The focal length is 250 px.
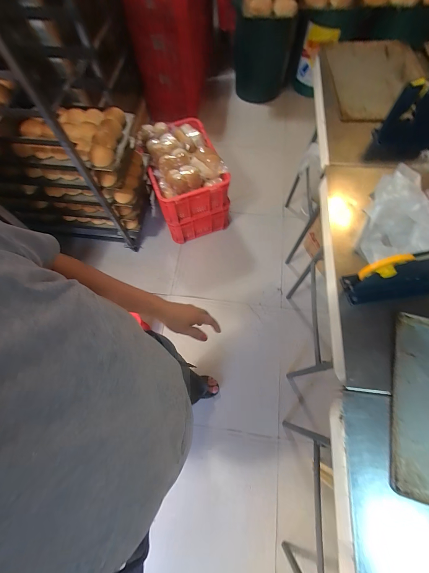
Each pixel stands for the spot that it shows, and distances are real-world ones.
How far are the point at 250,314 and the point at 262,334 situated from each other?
0.123 m

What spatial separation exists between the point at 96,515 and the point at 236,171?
1636mm

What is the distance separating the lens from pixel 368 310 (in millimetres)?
542

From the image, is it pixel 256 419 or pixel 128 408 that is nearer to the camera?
pixel 128 408

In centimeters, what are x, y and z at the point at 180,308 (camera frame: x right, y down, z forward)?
(-6.8, 4.4, 49.4)

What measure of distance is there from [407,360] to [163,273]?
1141 millimetres

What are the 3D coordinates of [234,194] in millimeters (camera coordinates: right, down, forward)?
(120, -563, 1517)

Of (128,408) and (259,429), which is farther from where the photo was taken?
(259,429)

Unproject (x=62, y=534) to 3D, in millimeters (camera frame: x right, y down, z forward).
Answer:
(-92, 151, 151)

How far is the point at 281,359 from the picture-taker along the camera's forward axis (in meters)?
1.157

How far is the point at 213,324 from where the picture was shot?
0.522 m

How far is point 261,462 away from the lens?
1.007 meters

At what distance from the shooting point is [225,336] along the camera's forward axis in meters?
1.236

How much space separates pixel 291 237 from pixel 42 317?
139.7 cm

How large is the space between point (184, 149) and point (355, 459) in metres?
1.277

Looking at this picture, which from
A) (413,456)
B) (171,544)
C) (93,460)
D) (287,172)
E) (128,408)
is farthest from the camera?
(287,172)

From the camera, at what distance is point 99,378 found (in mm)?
214

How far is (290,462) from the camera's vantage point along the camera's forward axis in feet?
3.316

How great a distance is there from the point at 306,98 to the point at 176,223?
1.435m

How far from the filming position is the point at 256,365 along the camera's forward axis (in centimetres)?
116.6

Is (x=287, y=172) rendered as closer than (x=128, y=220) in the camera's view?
No

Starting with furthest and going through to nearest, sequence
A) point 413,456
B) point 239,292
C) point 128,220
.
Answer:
point 239,292, point 128,220, point 413,456

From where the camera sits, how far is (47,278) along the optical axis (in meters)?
0.236
